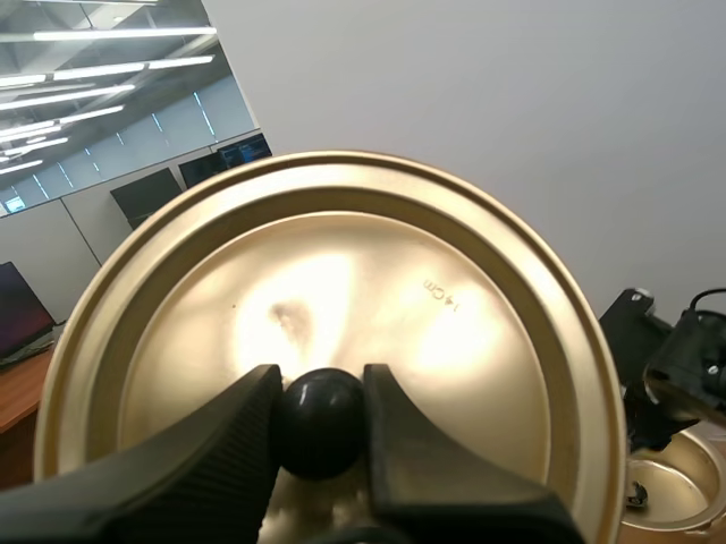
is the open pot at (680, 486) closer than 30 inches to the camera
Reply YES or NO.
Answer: YES
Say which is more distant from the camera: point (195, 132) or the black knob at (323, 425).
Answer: Point (195, 132)
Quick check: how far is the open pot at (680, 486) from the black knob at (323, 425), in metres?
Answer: 0.567 metres
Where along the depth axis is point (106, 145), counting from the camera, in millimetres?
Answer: 4092 millimetres
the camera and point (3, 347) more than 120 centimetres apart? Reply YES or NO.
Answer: YES
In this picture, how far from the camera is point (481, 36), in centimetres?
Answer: 51.3 centimetres
